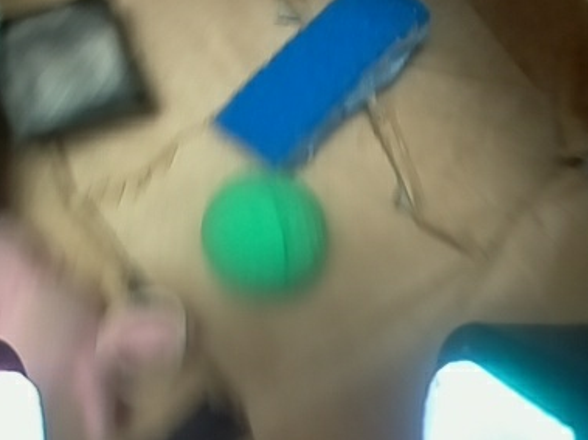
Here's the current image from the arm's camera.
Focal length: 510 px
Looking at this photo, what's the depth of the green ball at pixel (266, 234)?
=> 16.0 cm from the camera.
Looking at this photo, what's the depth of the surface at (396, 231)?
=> 17.4 cm from the camera.
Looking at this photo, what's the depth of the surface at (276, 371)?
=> 17.0 cm from the camera.
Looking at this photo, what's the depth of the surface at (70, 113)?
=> 16.1 cm from the camera.
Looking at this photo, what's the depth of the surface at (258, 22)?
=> 17.5 cm from the camera.
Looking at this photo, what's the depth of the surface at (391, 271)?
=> 17.4 cm from the camera.
